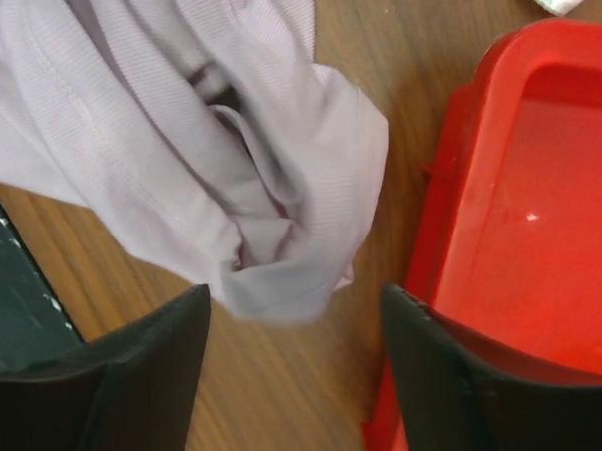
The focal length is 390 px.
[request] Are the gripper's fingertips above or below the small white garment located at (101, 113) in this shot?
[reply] below
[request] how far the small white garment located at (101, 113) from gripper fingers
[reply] 106mm
